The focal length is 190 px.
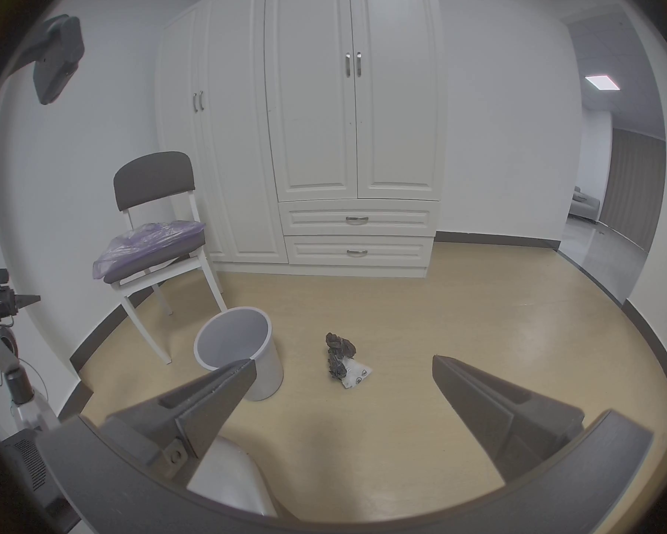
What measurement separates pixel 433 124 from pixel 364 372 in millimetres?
998

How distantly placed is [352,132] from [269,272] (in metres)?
0.909

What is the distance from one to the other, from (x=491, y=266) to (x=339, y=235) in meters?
1.073

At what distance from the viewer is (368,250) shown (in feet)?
3.266

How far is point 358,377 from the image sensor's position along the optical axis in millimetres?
547

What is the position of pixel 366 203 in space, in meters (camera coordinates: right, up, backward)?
(0.154, 0.297, -0.867)

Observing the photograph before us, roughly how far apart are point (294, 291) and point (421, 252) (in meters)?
0.703

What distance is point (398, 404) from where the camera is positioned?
49.3cm

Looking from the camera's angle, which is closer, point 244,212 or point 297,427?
point 297,427

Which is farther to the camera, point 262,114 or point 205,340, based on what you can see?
point 262,114

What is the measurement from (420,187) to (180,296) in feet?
4.827

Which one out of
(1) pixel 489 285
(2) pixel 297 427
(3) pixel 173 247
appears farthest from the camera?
(1) pixel 489 285

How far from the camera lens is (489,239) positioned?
1.345m

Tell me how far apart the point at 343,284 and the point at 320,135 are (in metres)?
0.747

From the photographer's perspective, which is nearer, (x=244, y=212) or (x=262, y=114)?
(x=262, y=114)

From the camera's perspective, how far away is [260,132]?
0.757m

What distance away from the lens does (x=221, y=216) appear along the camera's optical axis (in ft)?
3.340

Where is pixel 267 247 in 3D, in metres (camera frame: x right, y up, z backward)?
(-0.383, 0.110, -1.084)

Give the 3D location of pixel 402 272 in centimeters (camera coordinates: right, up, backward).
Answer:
(38.8, -3.1, -103.7)

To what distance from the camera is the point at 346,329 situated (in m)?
0.778

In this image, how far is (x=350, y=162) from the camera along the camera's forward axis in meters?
0.786

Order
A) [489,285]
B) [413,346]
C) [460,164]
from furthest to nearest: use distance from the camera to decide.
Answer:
1. [460,164]
2. [489,285]
3. [413,346]

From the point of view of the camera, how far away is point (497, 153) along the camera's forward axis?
3.304ft
